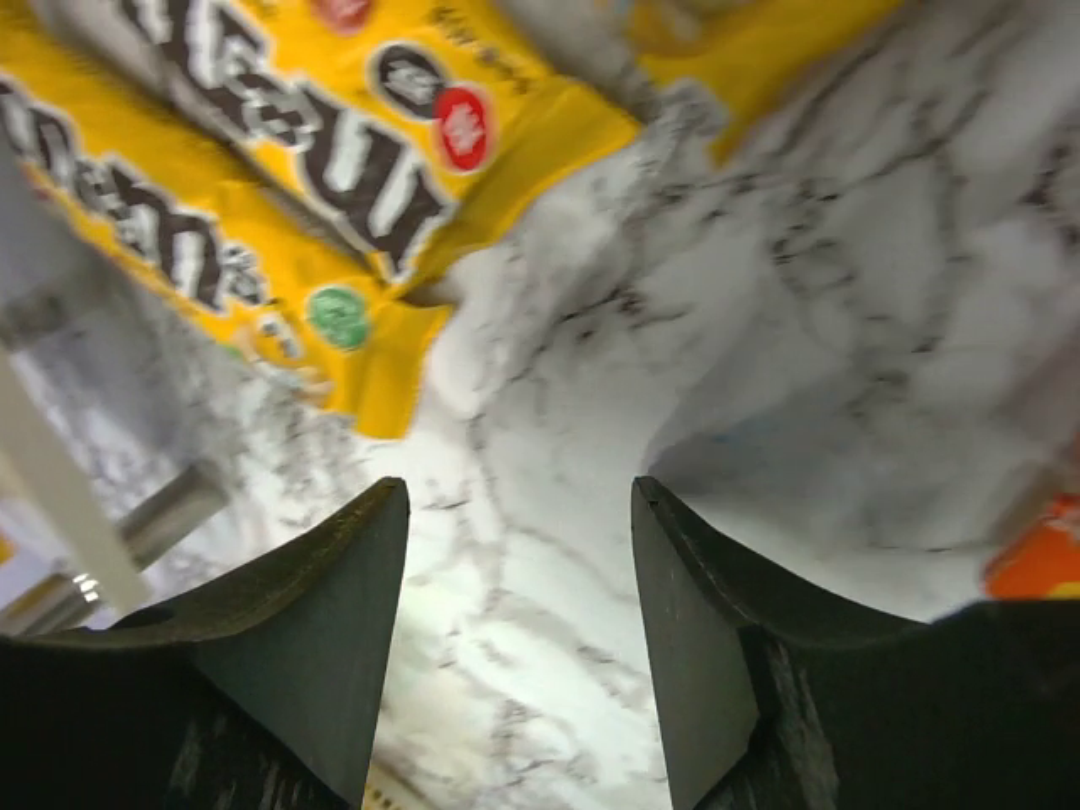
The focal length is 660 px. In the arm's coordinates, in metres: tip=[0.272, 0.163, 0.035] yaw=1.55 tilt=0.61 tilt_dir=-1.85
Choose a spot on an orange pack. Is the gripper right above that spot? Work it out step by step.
Orange pack: at (1038, 566)
Spot straight below the gripper: (560, 448)
Offset right in the image ≈ 0.090 m
Offset up in the image ≈ 0.028 m (measured parallel to the ground, though from here the point appears below the landing spot)
Image right, in the arm's axes = (cos(yaw), sin(yaw)) = (cos(1.55), sin(1.55)) = (0.021, 1.000)
Image up, in the arm's axes = (-sin(yaw), cos(yaw)) = (-1.000, 0.021)
Move = offset right * image right + offset up * image up = 0.090 * (0.021, 1.000) + 0.028 * (-1.000, 0.021) = (-0.026, 0.091) m
Goal = tip + move = (0.272, 0.163) + (-0.026, 0.091) = (0.246, 0.254) m
Length of the move = sqrt((-0.026)^2 + 0.091^2) = 0.095 m
Lined up (within 0.02 m)? 0.095 >= 0.02, so no
